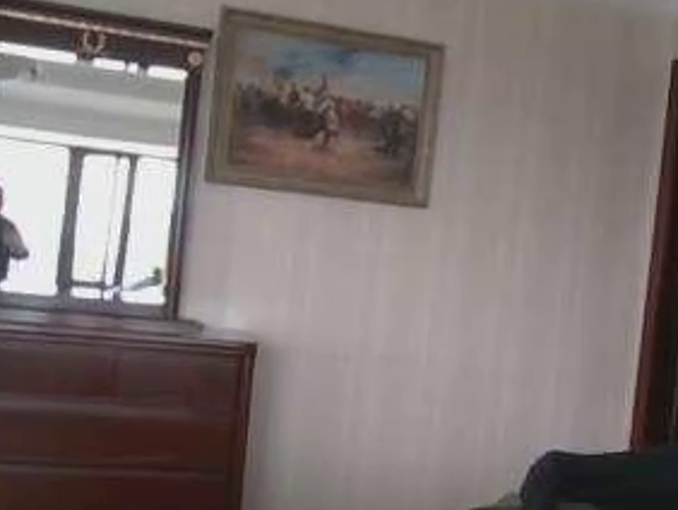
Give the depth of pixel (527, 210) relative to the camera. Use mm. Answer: It's 3594 mm away.
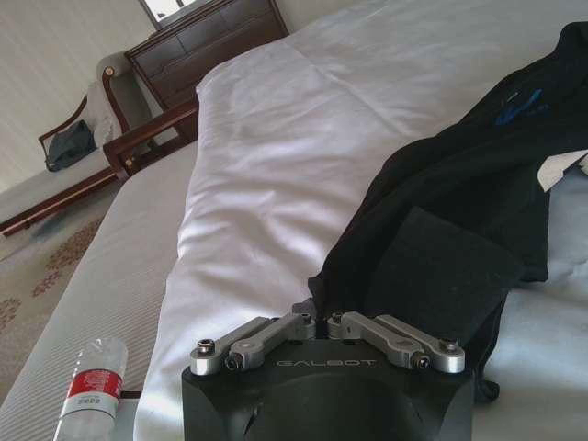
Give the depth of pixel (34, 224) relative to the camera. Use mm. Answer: It's 3406 mm away.
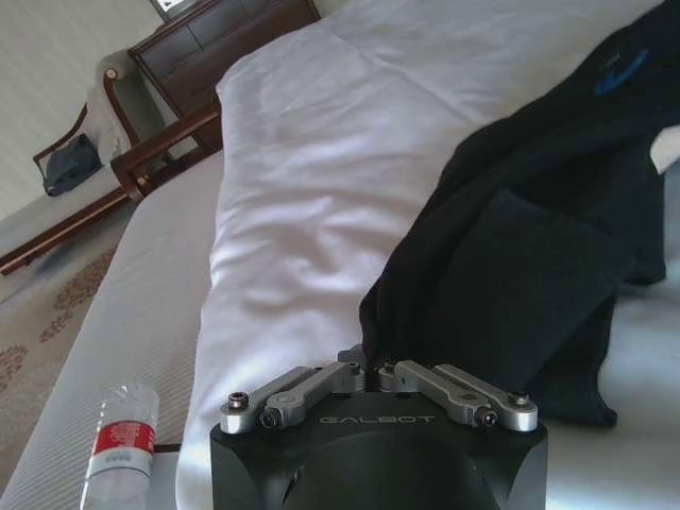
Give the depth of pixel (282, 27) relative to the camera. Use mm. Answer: It's 2642 mm away.
